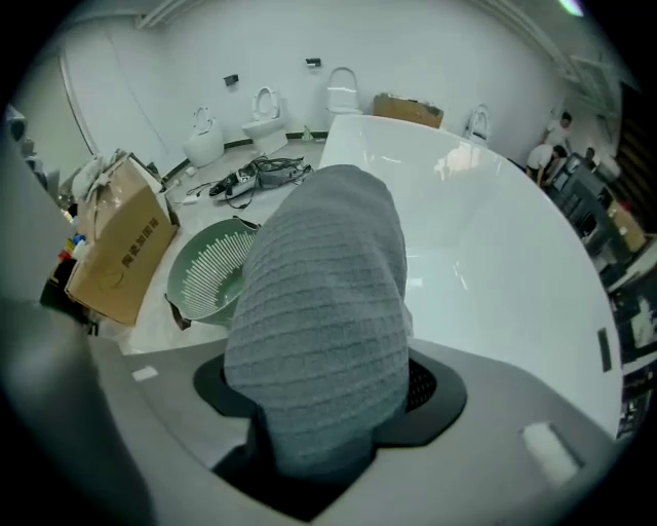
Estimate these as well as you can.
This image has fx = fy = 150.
Q1. Looking at this photo, what's the depth of the spot at x=449, y=234?
A1. 56.6 centimetres.

Q2. Looking at this photo, what's the depth of the spot at x=220, y=175?
A2. 135.4 centimetres.

Q3. Looking at this photo, what's the depth of the spot at x=255, y=119?
A3. 140.2 centimetres.

